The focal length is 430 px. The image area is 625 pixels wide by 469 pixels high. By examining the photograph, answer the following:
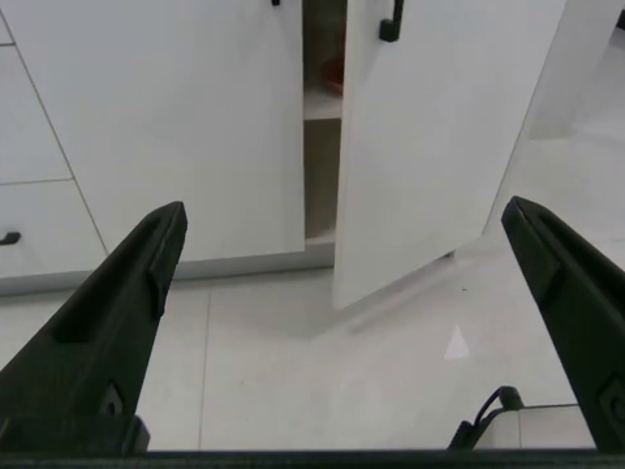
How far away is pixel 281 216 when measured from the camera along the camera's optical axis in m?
0.818

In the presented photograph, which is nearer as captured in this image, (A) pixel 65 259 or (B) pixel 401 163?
(B) pixel 401 163

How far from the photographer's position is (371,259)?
749mm

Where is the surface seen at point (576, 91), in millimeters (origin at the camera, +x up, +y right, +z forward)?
(473, 875, 1392)

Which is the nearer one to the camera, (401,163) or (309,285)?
(401,163)

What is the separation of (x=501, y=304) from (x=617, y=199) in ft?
1.995

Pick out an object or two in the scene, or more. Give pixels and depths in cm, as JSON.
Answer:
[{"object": "shelf", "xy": [322, 106], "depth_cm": 72.8}]

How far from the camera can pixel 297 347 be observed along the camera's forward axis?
0.826 metres

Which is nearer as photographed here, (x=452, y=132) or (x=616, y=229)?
(x=452, y=132)

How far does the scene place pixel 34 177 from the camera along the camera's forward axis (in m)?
0.701

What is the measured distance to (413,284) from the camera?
941 mm

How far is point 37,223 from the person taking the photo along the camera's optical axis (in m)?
0.755

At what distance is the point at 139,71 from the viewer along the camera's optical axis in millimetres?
616

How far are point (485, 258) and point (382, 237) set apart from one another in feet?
1.306

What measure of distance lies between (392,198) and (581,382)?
0.601 m

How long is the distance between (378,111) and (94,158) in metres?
0.459

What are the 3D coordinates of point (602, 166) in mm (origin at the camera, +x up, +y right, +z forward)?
(215, 912, 1317)

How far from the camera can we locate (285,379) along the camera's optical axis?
2.553ft
